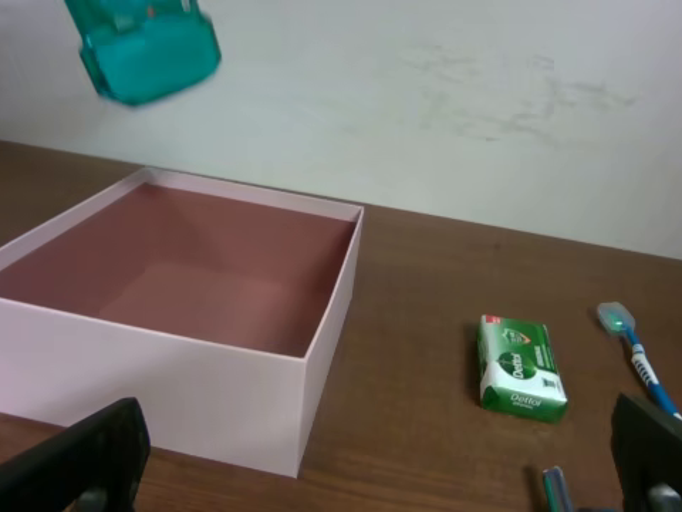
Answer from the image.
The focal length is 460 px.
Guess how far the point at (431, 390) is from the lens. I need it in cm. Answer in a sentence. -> Along the camera's viewing axis, the point at (431, 390) is 33.7 cm out.
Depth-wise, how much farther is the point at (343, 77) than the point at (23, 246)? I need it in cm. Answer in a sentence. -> The distance from the camera to the point at (343, 77) minus the distance to the point at (23, 246) comes out to 27.3 cm.
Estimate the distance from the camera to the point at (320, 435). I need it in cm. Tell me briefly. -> The depth of the point at (320, 435) is 29.3 cm.
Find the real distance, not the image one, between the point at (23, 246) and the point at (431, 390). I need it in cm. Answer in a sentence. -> Measured point to point, the point at (23, 246) and the point at (431, 390) are 28.2 cm apart.
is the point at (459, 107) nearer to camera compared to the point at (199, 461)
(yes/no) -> no
